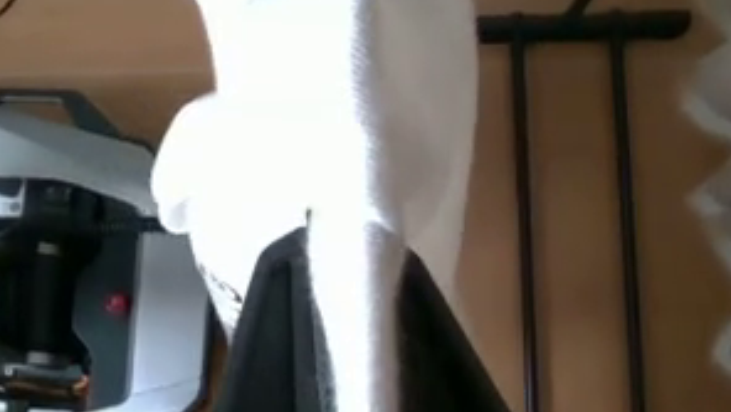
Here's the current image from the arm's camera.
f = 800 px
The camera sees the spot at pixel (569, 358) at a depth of 1281 millimeters.
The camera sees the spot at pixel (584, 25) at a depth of 1367 millimeters.
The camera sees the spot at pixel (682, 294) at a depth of 1309 millimeters.
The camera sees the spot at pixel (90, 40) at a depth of 1315 millimeters.
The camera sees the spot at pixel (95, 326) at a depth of 1005 millimeters.
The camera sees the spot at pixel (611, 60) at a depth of 1381 millimeters.
